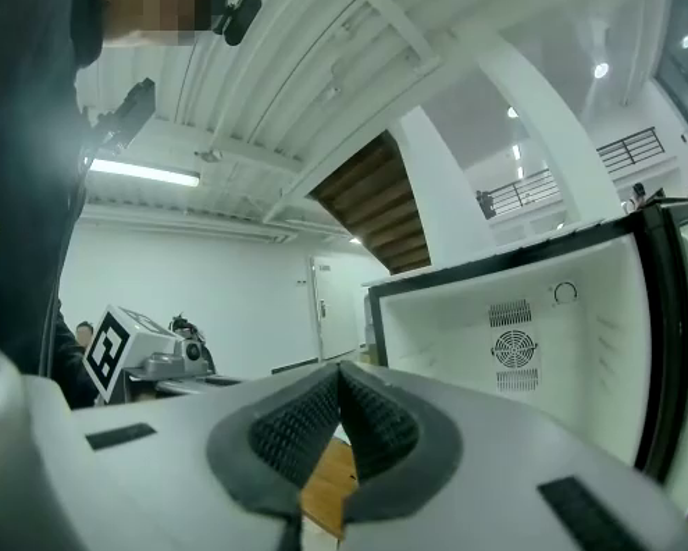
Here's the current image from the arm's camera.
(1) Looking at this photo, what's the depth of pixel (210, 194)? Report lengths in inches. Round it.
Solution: about 98 inches
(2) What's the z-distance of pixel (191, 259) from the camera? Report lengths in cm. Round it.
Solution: about 269 centimetres
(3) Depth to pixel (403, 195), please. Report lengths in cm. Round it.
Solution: about 238 centimetres
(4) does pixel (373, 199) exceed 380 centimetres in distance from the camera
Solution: nope
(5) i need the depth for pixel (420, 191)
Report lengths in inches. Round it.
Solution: about 57 inches
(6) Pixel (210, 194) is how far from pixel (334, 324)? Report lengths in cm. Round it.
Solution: about 315 centimetres
